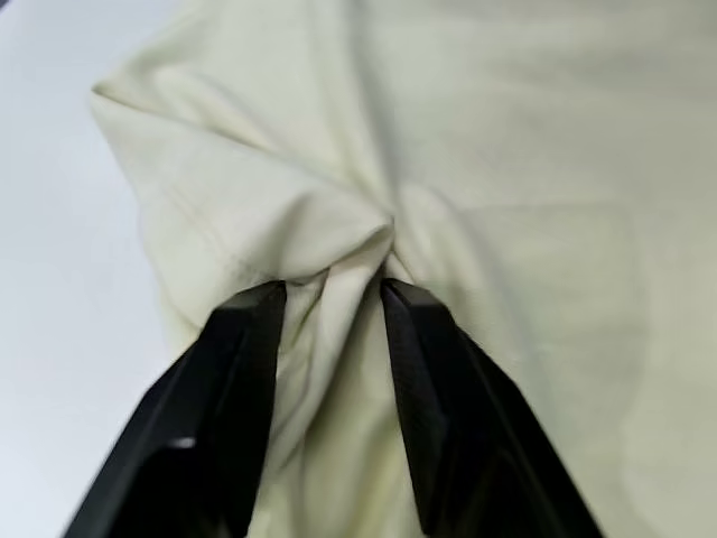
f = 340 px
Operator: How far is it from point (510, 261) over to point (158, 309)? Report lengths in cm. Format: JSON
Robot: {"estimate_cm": 10.5}
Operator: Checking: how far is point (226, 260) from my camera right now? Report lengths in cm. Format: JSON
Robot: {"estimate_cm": 9.2}
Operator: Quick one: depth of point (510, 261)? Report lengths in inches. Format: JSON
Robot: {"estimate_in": 4.0}
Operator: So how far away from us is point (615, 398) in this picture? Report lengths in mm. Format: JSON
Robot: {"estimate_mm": 92}
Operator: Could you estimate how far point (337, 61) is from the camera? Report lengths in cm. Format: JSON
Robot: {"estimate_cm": 11.8}
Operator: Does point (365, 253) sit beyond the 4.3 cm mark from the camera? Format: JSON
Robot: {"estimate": true}
